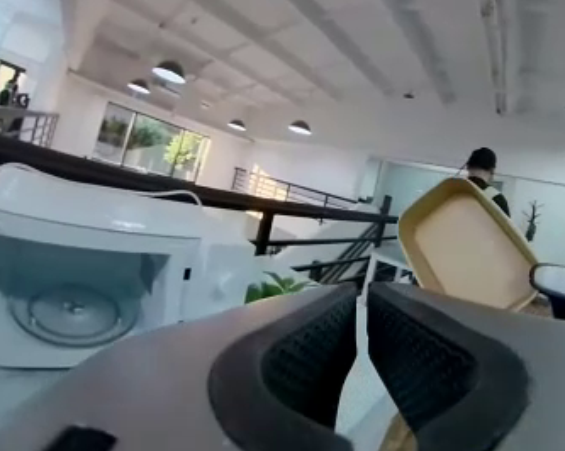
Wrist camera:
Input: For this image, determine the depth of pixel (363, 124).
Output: 558.1 cm
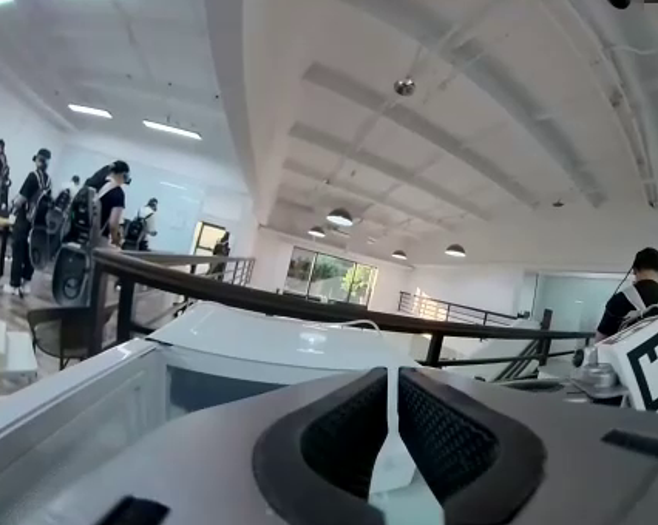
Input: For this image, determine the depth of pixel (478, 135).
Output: 286.6 cm
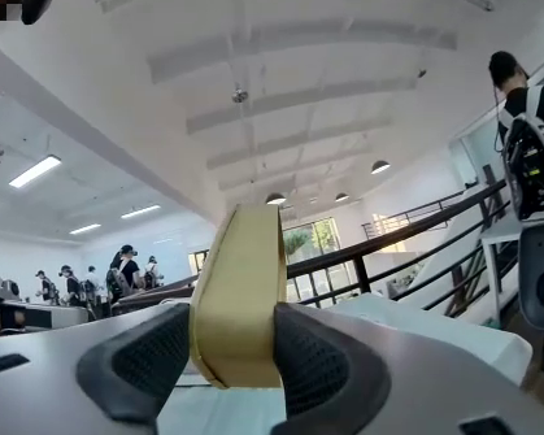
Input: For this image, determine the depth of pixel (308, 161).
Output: 621.0 cm
